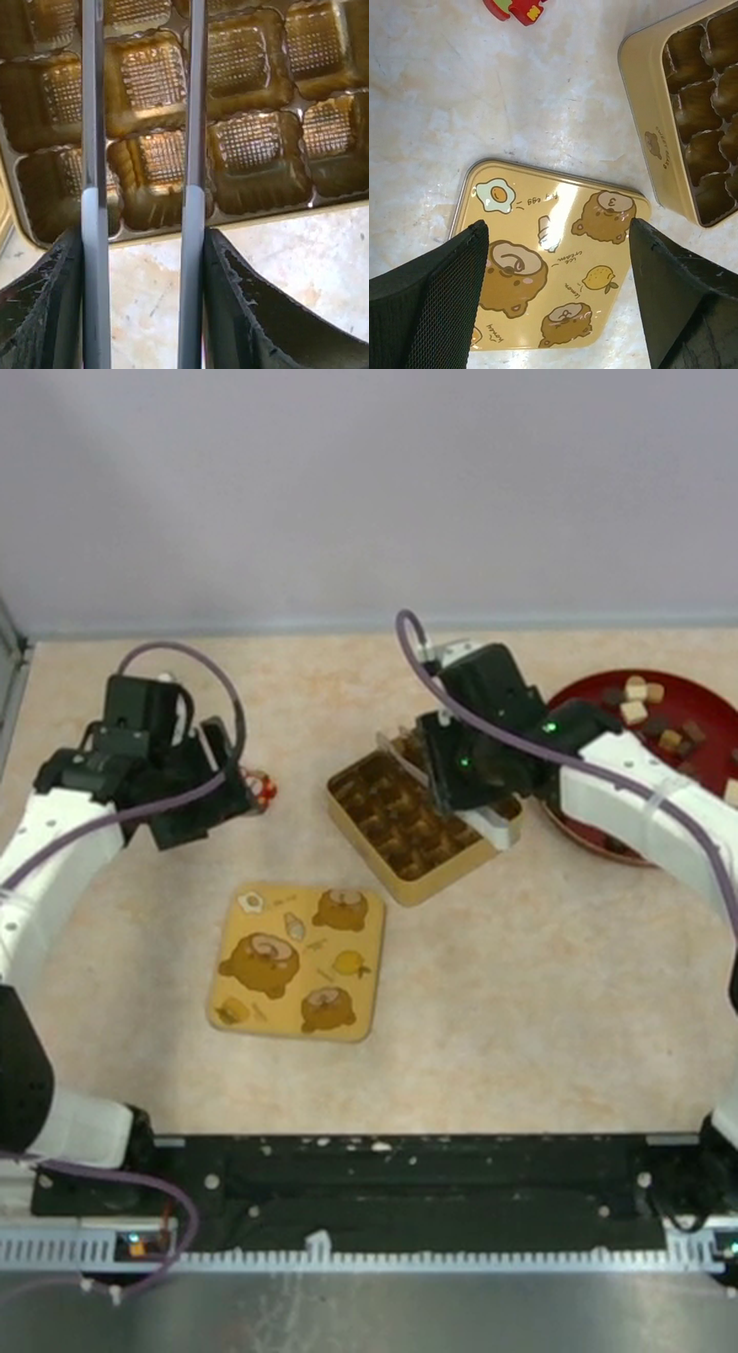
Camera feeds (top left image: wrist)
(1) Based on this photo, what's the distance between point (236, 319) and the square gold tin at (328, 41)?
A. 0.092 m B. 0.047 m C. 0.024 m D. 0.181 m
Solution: D. 0.181 m
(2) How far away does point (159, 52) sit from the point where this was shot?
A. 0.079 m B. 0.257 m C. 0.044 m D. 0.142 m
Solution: B. 0.257 m
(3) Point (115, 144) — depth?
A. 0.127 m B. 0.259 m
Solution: B. 0.259 m
